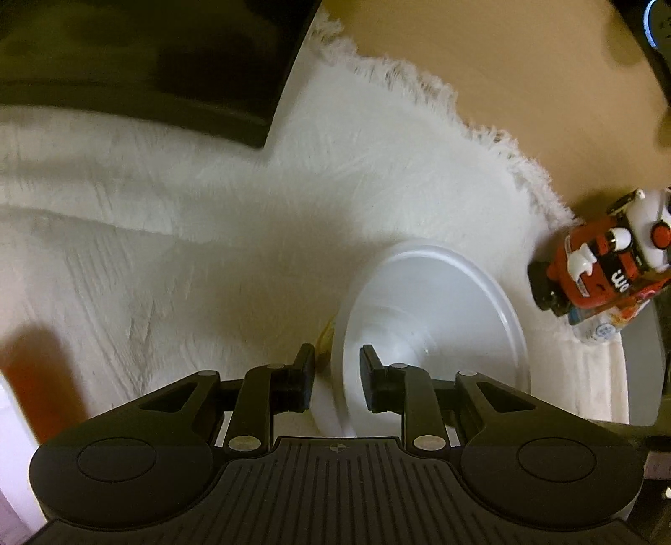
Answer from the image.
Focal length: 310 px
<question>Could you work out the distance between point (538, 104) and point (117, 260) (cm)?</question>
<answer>36</answer>
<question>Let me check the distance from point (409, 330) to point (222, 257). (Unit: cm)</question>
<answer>13</answer>
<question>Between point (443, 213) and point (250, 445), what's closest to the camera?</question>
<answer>point (250, 445)</answer>
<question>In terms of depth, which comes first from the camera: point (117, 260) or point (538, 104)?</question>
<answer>point (117, 260)</answer>
